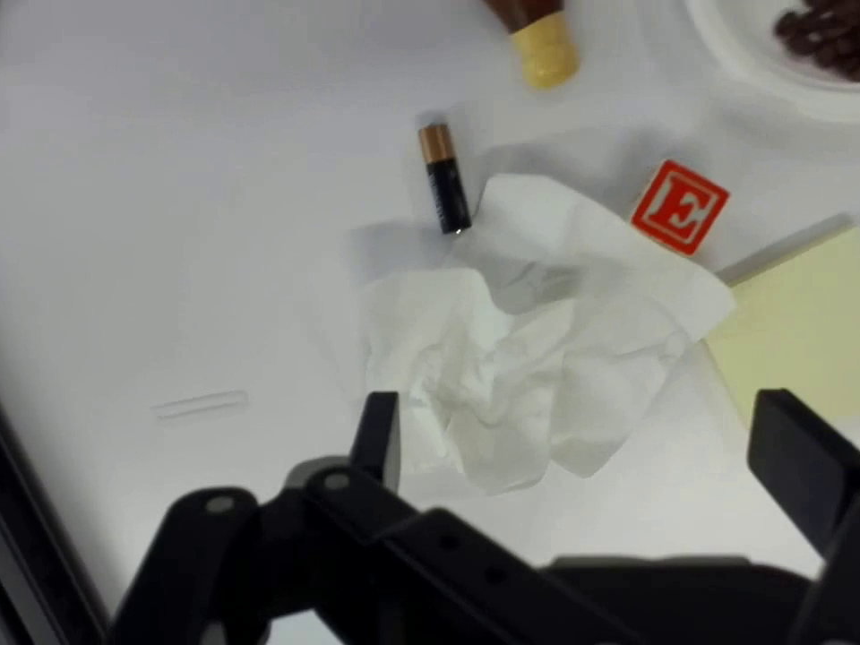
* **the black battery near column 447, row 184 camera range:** 30.1cm
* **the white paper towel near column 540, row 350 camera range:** 30.6cm
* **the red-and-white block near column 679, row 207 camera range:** 26.7cm
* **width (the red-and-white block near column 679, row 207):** 3.0cm
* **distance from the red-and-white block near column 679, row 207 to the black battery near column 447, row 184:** 10.2cm
